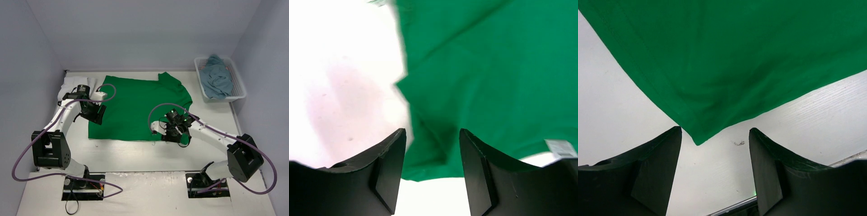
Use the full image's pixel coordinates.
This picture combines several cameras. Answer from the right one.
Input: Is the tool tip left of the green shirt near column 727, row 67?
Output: yes
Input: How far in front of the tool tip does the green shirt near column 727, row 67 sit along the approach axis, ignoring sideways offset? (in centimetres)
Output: Around 9.5 centimetres forward.
